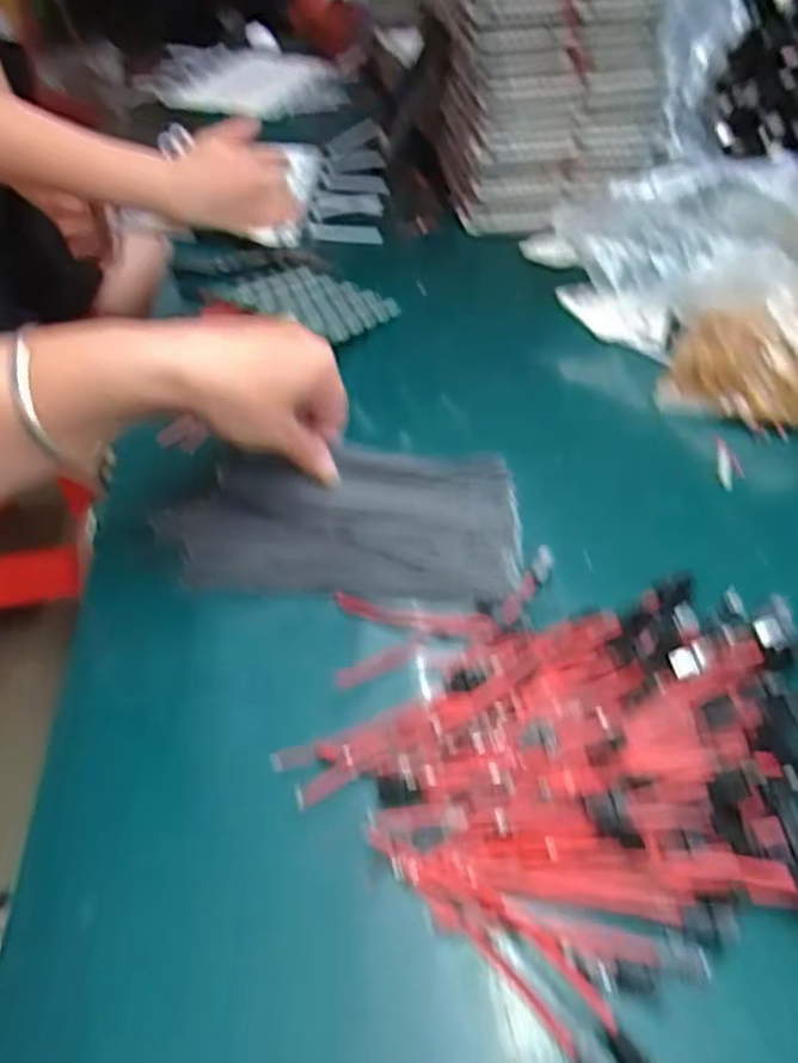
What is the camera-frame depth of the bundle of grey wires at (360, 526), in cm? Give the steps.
Opposite edges: (152, 517), (521, 540)
Real span parallel to the image plane ≈ 21.3 cm
Apparent span = √((521 - 152)² + (540 - 517)²) = 370 px
Focal length ≈ 740 px
Depth = focal length × real span / apparent span = 740 × 21.3 / 370 = 42.6 cm
